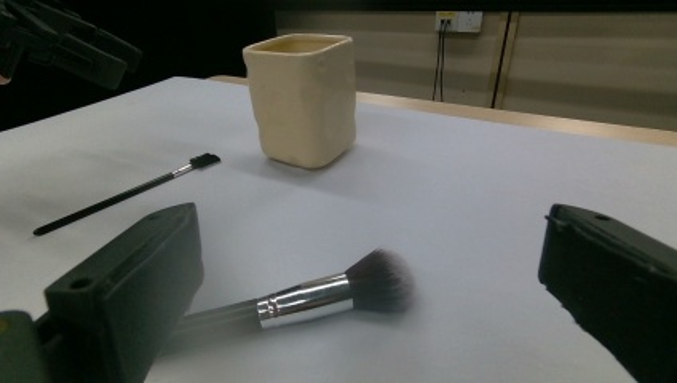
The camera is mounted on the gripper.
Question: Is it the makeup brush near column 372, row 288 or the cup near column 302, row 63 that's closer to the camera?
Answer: makeup brush

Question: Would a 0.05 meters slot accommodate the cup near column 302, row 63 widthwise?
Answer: No

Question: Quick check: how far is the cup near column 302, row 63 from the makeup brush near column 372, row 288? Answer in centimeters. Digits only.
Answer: 18.2

